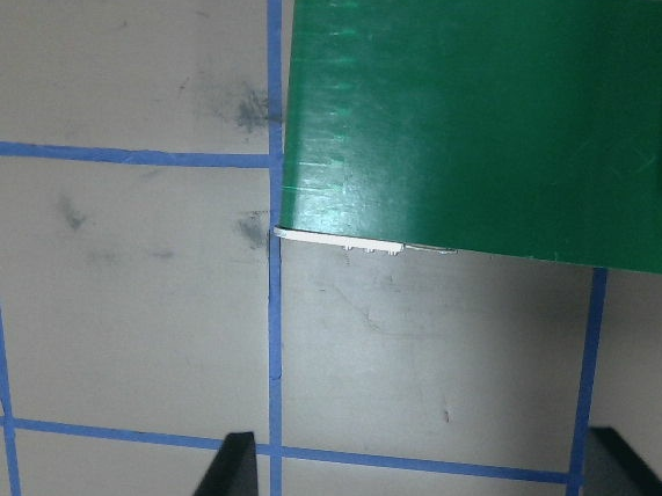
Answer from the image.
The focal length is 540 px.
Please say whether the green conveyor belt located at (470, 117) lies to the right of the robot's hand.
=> yes
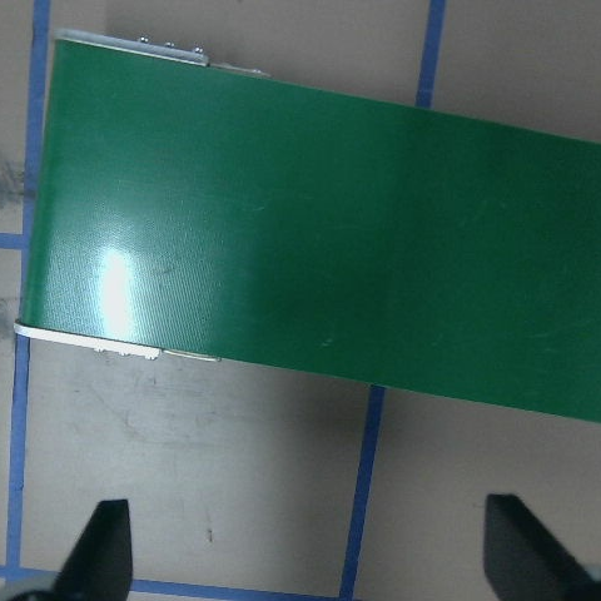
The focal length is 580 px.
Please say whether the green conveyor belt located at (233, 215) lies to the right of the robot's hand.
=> no
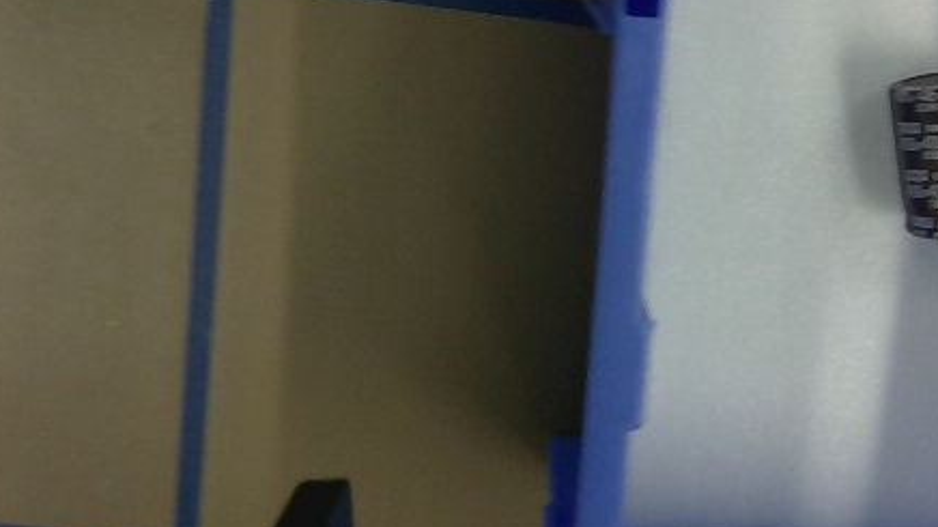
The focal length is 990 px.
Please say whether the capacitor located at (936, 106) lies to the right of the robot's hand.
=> yes
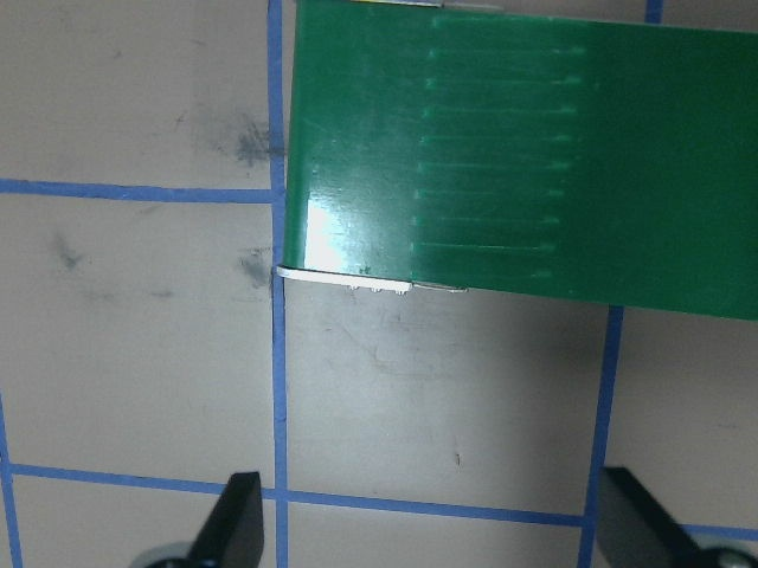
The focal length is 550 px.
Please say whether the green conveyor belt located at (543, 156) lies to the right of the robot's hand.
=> yes
